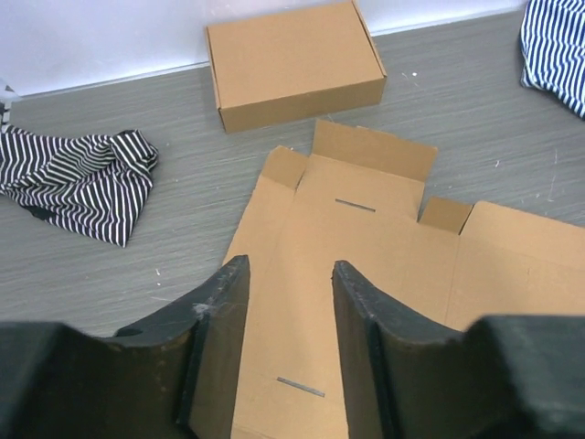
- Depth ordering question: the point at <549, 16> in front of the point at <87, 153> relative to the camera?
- No.
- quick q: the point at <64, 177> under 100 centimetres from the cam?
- Yes.
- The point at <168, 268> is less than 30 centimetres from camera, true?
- No.
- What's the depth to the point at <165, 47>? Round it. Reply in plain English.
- Measured from the camera, the point at <165, 47> is 63 centimetres away.
